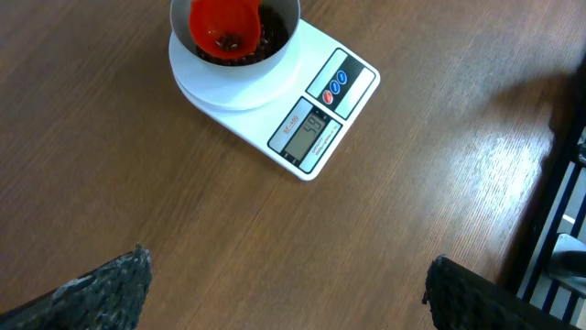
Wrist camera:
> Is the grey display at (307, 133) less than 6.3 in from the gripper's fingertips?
no
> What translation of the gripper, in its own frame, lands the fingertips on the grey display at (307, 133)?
0.6 in to the right; 1.5 in down; 9.1 in forward
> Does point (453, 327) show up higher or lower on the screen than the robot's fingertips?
lower
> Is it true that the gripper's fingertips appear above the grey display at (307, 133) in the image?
no
